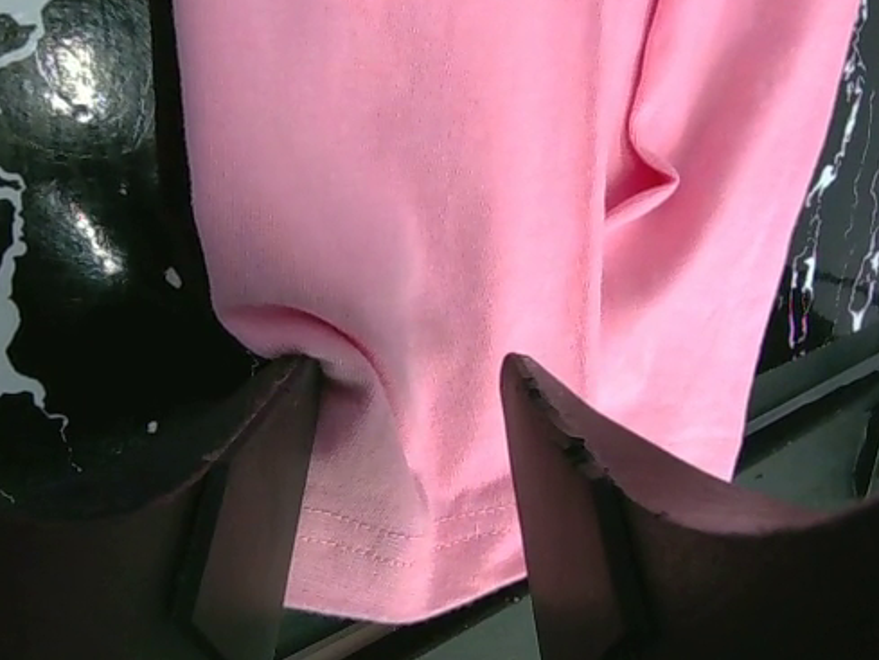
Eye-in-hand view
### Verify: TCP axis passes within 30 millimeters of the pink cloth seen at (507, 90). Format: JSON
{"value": false}

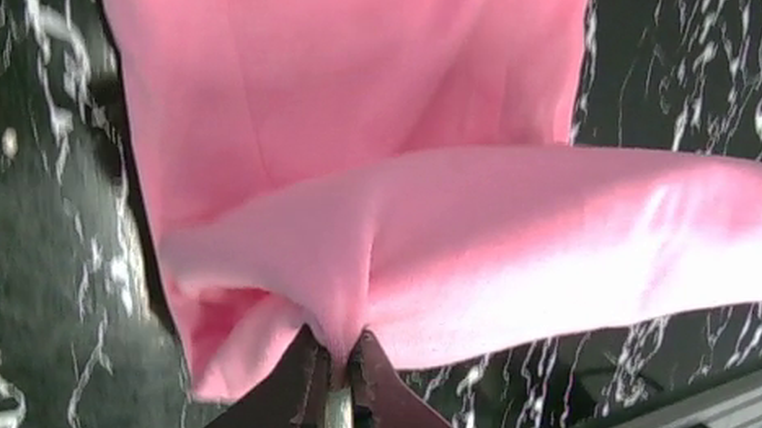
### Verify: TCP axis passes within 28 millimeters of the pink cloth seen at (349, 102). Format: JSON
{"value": false}

